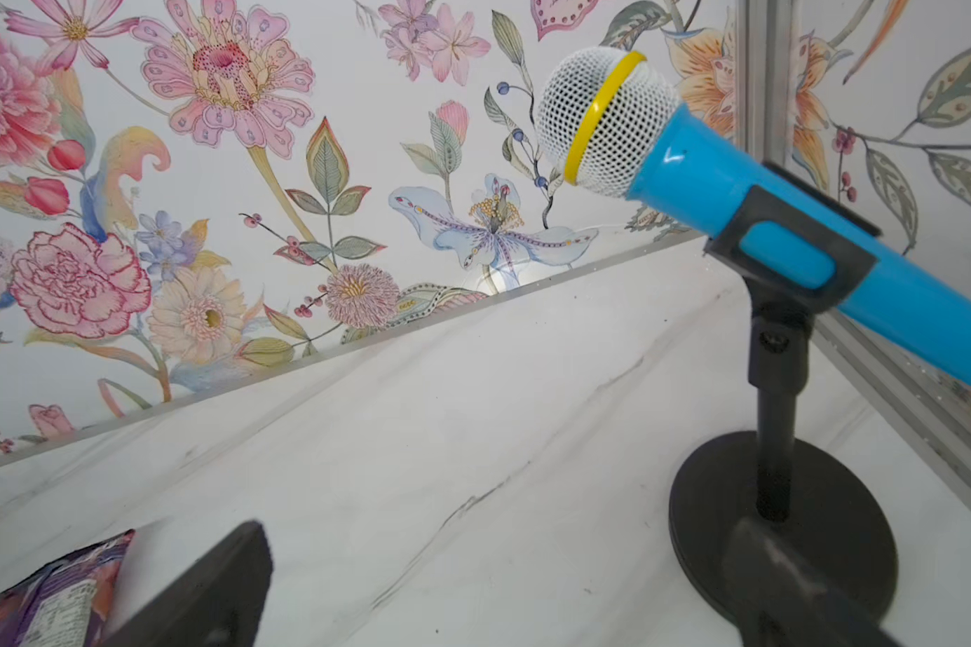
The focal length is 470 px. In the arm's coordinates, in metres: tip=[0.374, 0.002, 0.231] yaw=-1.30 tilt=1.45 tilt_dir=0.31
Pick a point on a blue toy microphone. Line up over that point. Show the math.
Blue toy microphone: pixel (749, 202)
Where the gripper would land: below the image
Offset right in the image ≈ 0.093 m
Offset up in the image ≈ 0.099 m
Image right, in the arm's axes = (cos(yaw), sin(yaw)) = (cos(-1.30), sin(-1.30)) = (0.267, -0.964)
Image up, in the arm's axes = (-sin(yaw), cos(yaw)) = (0.964, 0.267)
Move = offset right × image right + offset up × image up = 0.093 × (0.267, -0.964) + 0.099 × (0.964, 0.267) = (0.120, -0.063) m
Target = tip + move = (0.374, 0.002) + (0.120, -0.063) = (0.494, -0.061) m
Length of the move = √(0.120² + (-0.063)²) = 0.136 m
Lined up already (within 0.02 m)? 0.136 ≥ 0.02, so no
